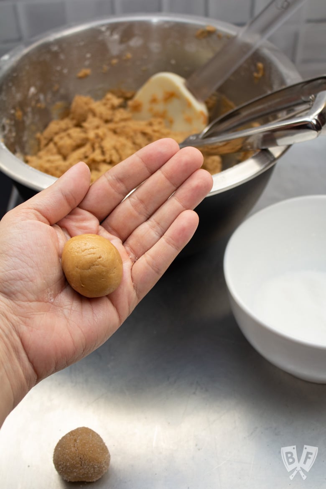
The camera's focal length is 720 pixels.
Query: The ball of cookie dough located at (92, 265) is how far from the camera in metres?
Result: 0.449 metres
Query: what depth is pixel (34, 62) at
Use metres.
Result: 0.624 metres
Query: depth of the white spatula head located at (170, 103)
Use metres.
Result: 0.654 metres
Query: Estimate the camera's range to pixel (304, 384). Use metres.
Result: 0.514 metres
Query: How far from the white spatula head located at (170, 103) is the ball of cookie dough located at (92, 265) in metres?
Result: 0.254 metres
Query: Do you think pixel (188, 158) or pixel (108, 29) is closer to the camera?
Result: pixel (188, 158)
